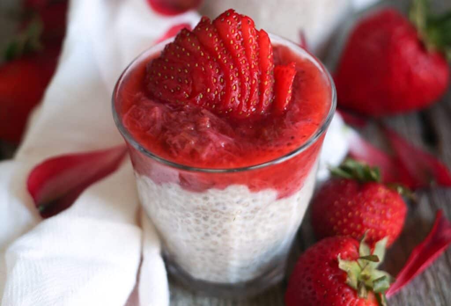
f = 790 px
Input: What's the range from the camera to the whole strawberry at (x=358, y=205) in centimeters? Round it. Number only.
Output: 31
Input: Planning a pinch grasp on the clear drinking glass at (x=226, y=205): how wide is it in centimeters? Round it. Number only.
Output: 6
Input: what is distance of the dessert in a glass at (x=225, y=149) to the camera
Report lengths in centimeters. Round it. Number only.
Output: 26
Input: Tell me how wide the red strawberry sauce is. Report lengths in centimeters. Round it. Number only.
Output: 6
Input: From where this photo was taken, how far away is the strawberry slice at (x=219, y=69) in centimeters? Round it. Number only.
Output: 27
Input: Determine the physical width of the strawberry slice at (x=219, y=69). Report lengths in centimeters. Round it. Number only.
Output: 3
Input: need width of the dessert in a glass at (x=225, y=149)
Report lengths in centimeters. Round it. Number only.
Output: 6
